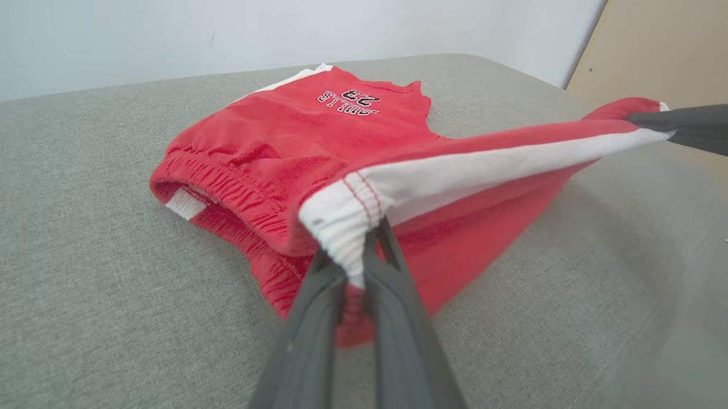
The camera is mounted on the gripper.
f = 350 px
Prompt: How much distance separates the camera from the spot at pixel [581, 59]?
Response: 115.6 cm

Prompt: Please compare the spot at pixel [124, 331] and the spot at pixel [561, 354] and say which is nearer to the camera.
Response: The spot at pixel [124, 331]

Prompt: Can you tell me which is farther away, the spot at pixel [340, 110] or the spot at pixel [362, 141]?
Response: The spot at pixel [340, 110]

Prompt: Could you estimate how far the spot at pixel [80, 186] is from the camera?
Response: 21.4 cm

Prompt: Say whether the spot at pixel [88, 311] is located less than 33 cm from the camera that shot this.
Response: Yes

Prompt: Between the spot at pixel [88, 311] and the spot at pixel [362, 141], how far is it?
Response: 21.7 cm

